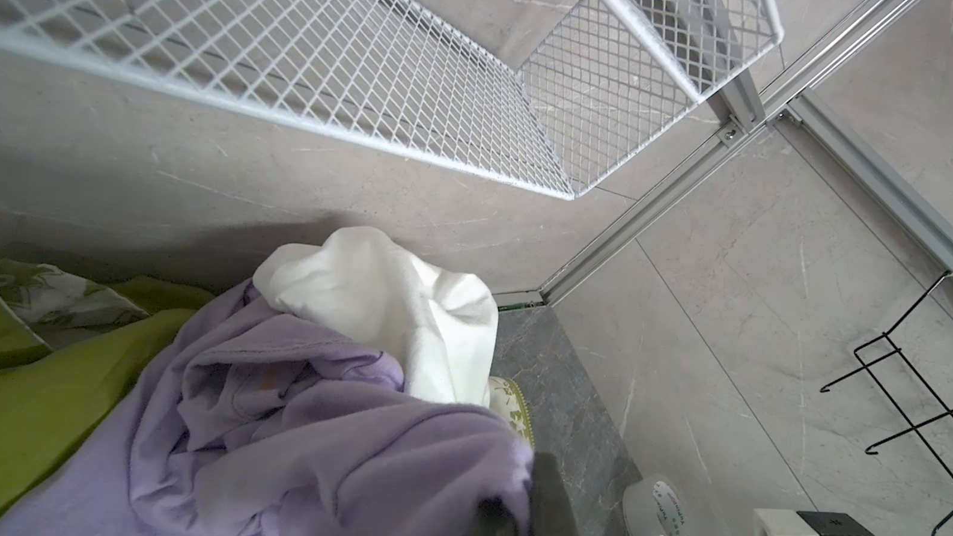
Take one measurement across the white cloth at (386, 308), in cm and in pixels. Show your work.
Actual span ≈ 16.4 cm
Edges: (271, 254), (491, 358)
Span in the image = sqrt((491 - 271)^2 + (358 - 254)^2) = 243 px
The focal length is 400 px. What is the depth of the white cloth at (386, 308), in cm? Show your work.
Distance from the camera = focal length * actual span / span in the image = 400 * 16.4 / 243 = 27.0 cm
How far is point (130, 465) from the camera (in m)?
0.210
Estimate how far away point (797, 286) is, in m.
0.546
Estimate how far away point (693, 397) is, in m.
0.624
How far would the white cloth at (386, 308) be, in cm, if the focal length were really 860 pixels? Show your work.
Distance from the camera = focal length * actual span / span in the image = 860 * 16.4 / 243 = 58.0 cm
